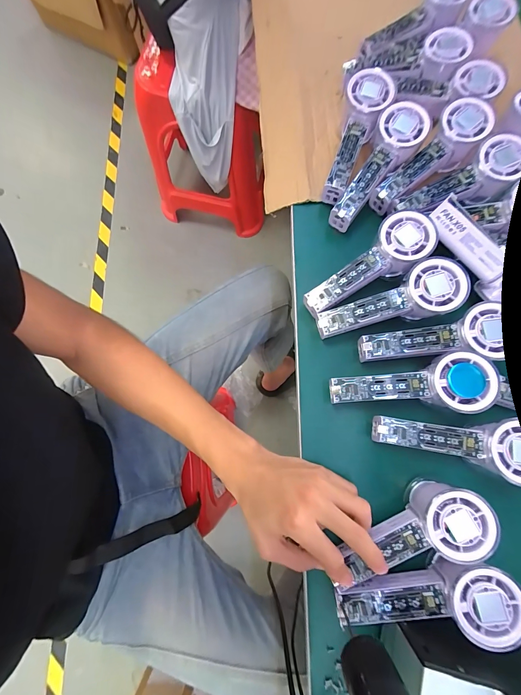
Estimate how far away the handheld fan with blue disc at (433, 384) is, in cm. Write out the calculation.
Endpoints: (329, 382), (499, 382)
Actual size ≈ 17.3 cm
Size in pixels = 499 - 329 = 170 px
Focal length ≈ 300 px
Distance = focal length × actual size / size in pixels = 300 × 17.3 / 170 = 30.5 cm
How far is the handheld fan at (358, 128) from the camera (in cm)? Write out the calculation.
Endpoints: (388, 74), (321, 200)
Actual size ≈ 16.8 cm
Size in pixels = √((388 - 321)² + (200 - 74)²) = 143 px
Distance = focal length × actual size / size in pixels = 300 × 16.8 / 143 = 35.2 cm
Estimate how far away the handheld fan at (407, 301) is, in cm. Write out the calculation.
Endpoints: (316, 317), (470, 285)
Actual size ≈ 16.7 cm
Size in pixels = √((470 - 316)² + (317 - 285)²) = 157 px
Distance = focal length × actual size / size in pixels = 300 × 16.7 / 157 = 31.9 cm
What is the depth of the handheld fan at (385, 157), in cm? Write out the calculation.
Endpoints: (418, 104), (335, 229)
Actual size ≈ 17.4 cm
Size in pixels = √((418 - 335)² + (229 - 104)²) = 150 px
Distance = focal length × actual size / size in pixels = 300 × 17.4 / 150 = 34.8 cm
